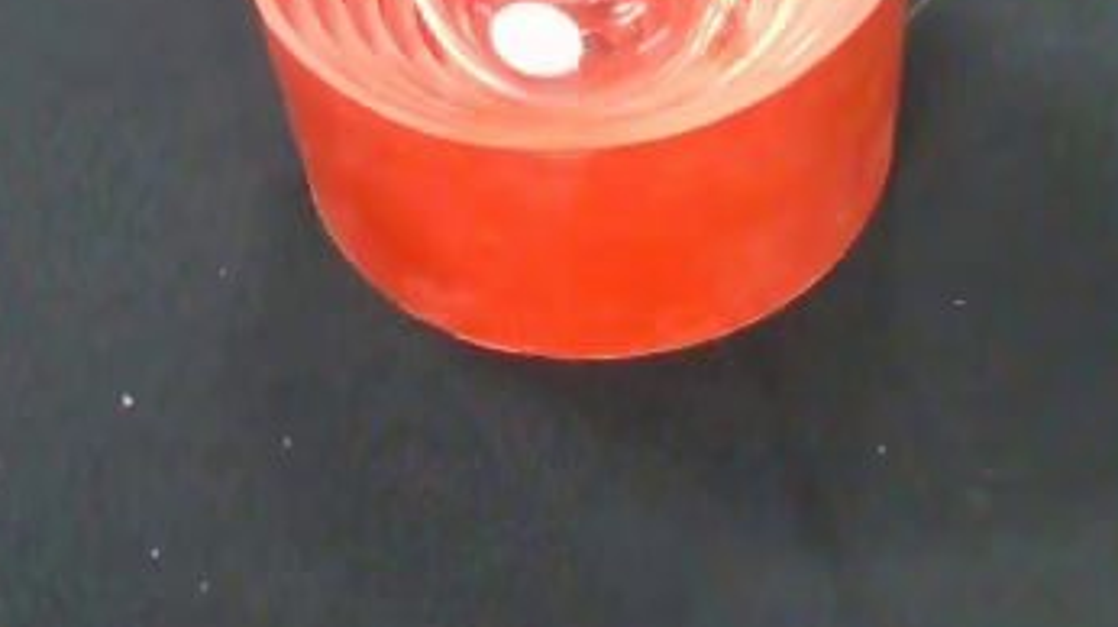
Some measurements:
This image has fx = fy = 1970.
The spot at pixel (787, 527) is 0 cm above the table.
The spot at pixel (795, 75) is 5 cm above the table.
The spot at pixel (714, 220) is 3 cm above the table.
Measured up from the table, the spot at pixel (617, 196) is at 4 cm.
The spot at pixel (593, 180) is 4 cm above the table.
